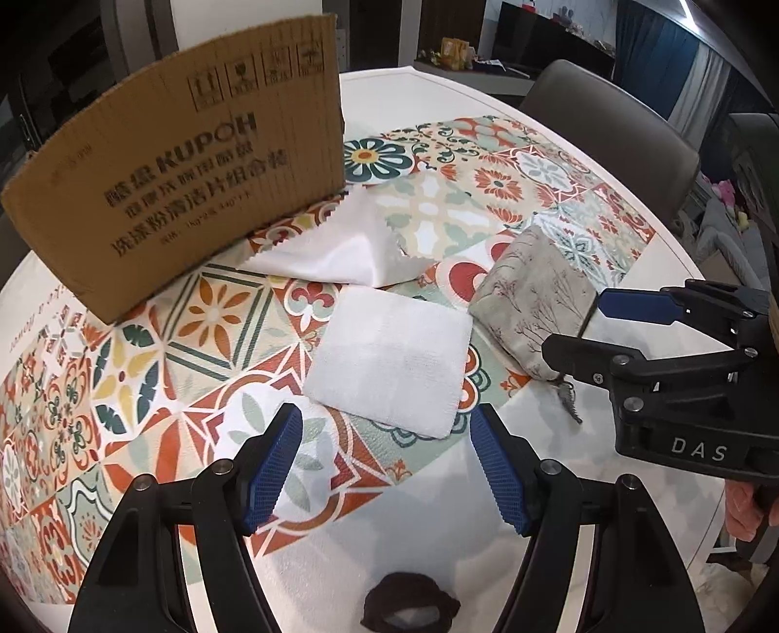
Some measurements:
If I'm looking through this camera, how far away is the brown cardboard box at 220,139?
129mm
Do you know how wide the thin white cloth at 390,354 is?
82mm
